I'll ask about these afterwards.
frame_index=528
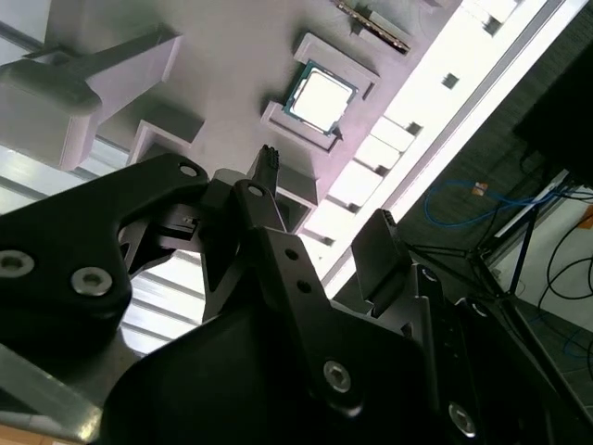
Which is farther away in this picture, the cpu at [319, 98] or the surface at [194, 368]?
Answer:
The cpu at [319, 98].
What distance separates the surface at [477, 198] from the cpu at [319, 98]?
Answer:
Approx. 121.6 cm.
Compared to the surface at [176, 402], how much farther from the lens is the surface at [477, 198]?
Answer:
Approx. 122.9 cm.
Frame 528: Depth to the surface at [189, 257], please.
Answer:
Approx. 34.2 cm.
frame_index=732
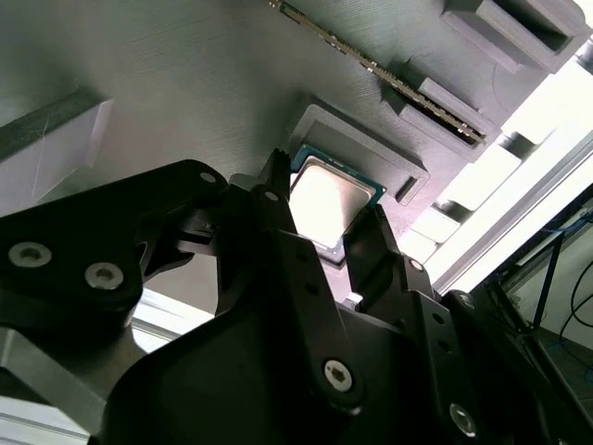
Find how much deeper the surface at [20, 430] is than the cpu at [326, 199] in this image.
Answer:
Approx. 14.5 cm.
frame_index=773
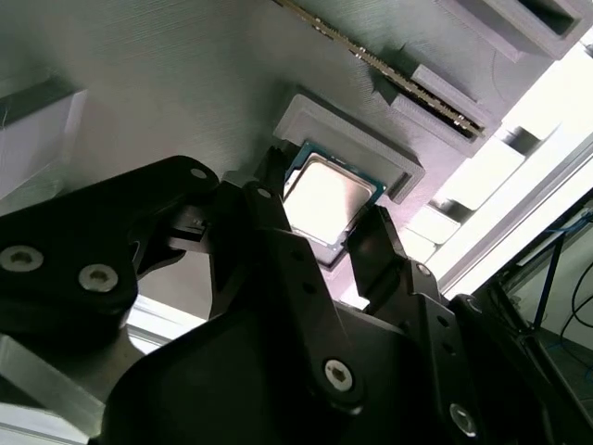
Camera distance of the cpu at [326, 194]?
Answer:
Approx. 14.3 cm.
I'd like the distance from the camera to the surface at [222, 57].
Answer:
Approx. 13.0 cm.
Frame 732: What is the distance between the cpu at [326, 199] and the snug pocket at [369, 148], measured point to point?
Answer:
Approx. 2.7 cm.
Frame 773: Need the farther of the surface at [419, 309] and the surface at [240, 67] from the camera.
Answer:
The surface at [240, 67].
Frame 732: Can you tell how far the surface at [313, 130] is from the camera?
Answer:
Approx. 14.1 cm.
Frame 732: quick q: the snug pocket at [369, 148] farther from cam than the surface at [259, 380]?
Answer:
Yep.
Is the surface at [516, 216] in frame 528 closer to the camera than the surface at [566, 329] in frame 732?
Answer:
Yep.
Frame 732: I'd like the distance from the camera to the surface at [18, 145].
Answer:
Approx. 10.4 cm.
